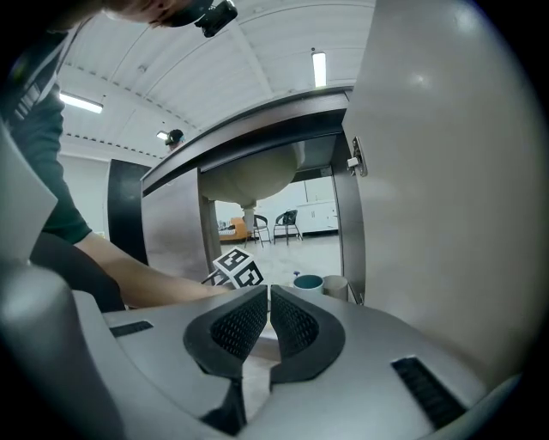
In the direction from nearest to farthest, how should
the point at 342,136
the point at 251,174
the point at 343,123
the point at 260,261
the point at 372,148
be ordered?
the point at 372,148 < the point at 343,123 < the point at 342,136 < the point at 251,174 < the point at 260,261

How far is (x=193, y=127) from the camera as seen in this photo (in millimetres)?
2392

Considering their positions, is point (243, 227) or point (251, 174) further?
point (243, 227)

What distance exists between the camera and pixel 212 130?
256 mm

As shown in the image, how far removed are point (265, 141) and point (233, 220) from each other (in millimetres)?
3562

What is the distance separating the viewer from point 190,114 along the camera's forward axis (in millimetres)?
2013

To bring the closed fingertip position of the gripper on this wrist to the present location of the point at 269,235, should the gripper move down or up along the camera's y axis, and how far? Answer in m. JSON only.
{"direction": "down", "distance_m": 0.320}

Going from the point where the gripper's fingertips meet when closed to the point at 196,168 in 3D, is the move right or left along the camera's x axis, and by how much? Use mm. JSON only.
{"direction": "left", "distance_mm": 189}

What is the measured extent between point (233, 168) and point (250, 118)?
0.138 m

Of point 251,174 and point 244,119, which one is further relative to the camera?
point 251,174

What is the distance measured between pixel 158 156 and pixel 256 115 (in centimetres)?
492.0

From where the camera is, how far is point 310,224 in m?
2.767

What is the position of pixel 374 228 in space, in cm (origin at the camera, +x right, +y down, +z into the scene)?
(14.6, 1.2, 16.1)

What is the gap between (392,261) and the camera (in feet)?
0.390

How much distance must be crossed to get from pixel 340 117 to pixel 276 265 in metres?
1.492

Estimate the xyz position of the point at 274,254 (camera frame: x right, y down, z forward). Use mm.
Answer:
(7, 530, 1948)

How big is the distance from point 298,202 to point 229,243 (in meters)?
2.121

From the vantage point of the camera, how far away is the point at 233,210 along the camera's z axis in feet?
12.443

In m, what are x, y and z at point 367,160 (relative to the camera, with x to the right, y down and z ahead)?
(0.129, -0.082, 0.146)

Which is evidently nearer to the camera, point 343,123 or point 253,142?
point 343,123

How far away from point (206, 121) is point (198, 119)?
180mm

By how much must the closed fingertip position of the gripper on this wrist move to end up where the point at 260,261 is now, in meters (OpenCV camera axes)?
(-0.169, 0.499, 1.572)

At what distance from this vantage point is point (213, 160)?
28.2 cm

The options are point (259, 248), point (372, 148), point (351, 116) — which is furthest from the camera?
point (259, 248)

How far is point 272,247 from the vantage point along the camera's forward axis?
7.962 ft

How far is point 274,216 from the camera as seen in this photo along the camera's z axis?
11.413ft

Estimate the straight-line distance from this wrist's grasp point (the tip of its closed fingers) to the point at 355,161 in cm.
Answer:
21.1
